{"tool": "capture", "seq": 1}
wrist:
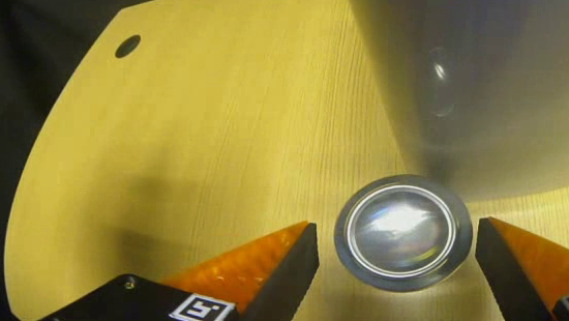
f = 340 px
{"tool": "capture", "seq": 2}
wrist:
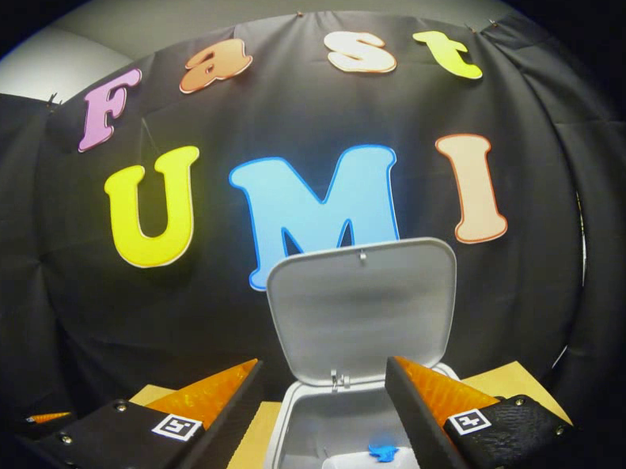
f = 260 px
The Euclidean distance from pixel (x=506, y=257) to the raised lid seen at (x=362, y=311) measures 47.1 cm.
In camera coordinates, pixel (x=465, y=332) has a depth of 47.3 cm.
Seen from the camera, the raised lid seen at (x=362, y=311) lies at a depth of 24.2 cm.
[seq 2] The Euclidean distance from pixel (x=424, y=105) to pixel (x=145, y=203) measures 69.1 cm.
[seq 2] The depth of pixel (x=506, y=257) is 47.0 cm.
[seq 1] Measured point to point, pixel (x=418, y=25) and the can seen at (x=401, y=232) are 9.3 cm apart.
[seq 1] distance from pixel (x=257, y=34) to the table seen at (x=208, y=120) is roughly 14.1 cm
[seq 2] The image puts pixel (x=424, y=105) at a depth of 48.3 cm.
